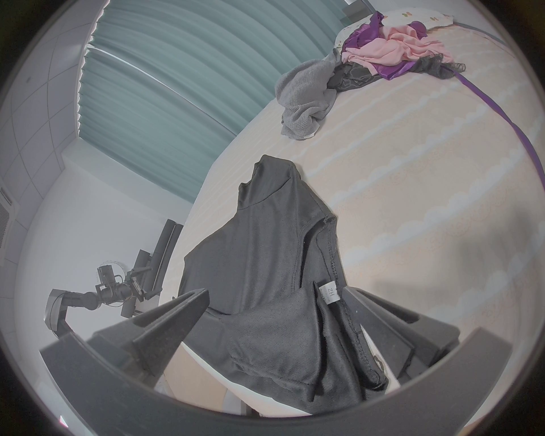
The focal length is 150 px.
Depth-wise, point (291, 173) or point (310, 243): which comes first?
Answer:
point (310, 243)
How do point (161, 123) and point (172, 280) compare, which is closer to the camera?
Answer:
point (172, 280)
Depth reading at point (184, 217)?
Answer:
about 2372 mm
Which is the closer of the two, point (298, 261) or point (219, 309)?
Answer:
point (298, 261)
